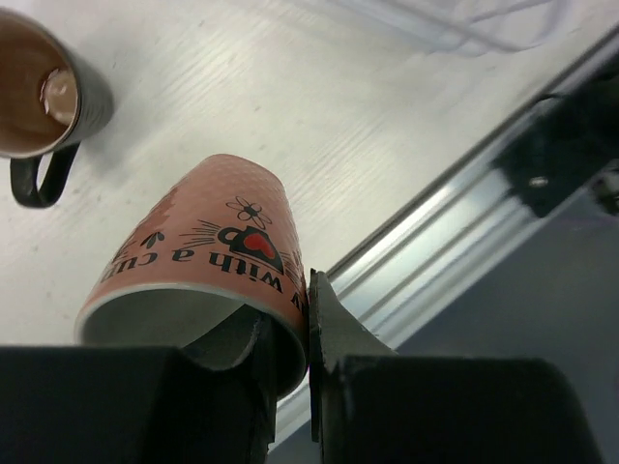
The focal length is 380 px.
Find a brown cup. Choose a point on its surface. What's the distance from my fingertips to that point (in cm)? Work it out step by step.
Where the fingertips would meet: at (294, 297), depth ~ 14.8 cm
Brown cup: at (54, 101), depth ~ 25.3 cm
Forward = object depth - fingertip depth = 25.3 - 14.8 = 10.5 cm
Right of the fingertips ~ -16.9 cm
Down from the fingertips ~ -11.5 cm
Distance = sqrt(forward**2 + right**2 + down**2) = sqrt(10.5**2 + (-16.9)**2 + (-11.5)**2) = 23.0 cm
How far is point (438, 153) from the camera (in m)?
0.31
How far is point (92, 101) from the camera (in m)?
0.22
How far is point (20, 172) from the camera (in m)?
0.20
